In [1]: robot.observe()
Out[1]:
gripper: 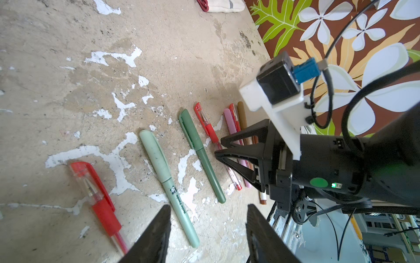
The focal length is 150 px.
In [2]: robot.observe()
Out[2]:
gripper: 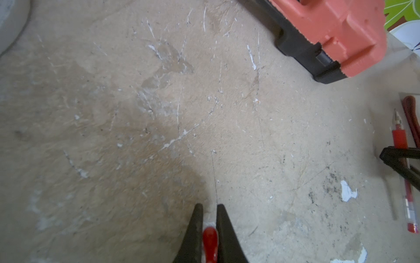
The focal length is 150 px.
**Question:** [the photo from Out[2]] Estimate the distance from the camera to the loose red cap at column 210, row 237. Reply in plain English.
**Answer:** 3.0 in, roughly.

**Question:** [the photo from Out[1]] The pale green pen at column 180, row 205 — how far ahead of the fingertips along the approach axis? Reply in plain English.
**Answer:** Roughly 2.0 in ahead of the tips.

